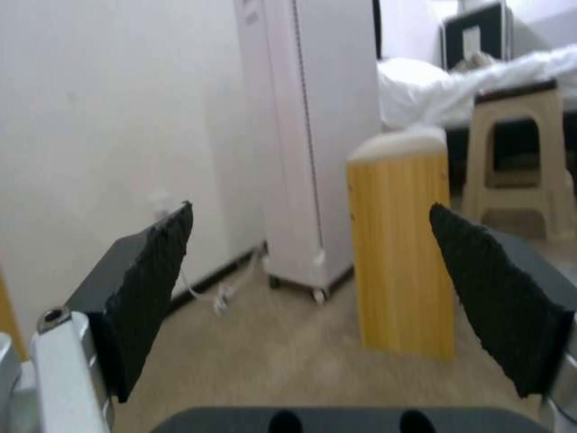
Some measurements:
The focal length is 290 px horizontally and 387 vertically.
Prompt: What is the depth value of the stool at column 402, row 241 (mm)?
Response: Estimated at 729mm.

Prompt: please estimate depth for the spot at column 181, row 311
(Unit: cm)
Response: Somewhere near 125cm.

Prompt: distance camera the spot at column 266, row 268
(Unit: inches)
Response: Close to 49in.

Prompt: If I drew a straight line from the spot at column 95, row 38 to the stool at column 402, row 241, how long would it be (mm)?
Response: Roughly 1142mm.

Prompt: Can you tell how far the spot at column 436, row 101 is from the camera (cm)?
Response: About 181cm.

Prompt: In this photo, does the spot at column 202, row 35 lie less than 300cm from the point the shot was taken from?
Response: yes

